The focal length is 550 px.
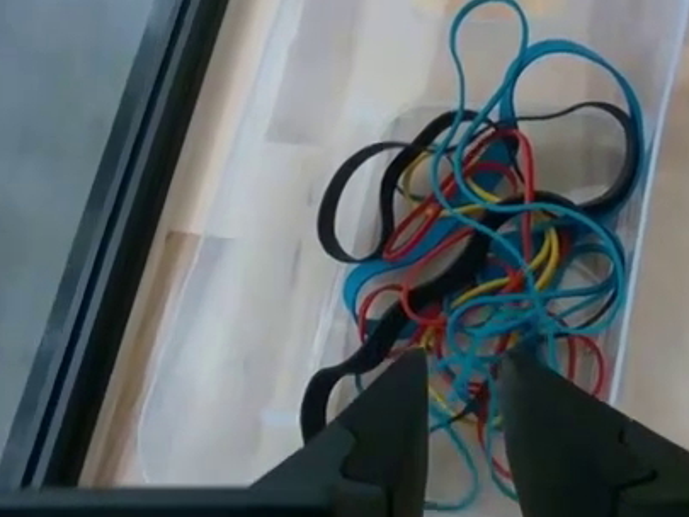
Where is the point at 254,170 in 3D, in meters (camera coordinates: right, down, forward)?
(-0.046, -0.046, 0.299)

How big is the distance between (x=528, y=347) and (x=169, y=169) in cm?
22.2

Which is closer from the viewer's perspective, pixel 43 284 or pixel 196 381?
pixel 196 381

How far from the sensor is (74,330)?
11.61 inches

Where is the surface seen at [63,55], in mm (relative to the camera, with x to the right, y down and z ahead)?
(-921, -673, 1972)

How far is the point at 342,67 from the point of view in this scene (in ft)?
0.966

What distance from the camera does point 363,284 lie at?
231 millimetres

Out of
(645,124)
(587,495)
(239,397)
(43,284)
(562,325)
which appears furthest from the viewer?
(43,284)

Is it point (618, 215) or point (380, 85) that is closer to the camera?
point (618, 215)

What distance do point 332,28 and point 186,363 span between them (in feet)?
0.630

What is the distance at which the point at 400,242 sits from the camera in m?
0.235

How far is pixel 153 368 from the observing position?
0.947 feet

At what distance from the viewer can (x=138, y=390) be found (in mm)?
289

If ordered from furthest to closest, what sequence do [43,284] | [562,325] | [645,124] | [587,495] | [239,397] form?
1. [43,284]
2. [239,397]
3. [645,124]
4. [562,325]
5. [587,495]

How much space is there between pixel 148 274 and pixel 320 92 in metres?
0.133

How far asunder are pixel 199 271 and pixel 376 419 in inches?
9.20

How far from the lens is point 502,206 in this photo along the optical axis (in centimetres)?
19.4

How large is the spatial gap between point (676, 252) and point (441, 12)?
16.6cm

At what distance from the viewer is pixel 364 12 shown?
0.299m

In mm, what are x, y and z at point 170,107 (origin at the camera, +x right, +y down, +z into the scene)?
(-94, -83, 321)

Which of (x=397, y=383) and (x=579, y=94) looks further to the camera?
(x=579, y=94)

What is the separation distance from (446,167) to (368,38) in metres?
0.101

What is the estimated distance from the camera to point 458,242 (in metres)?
0.220
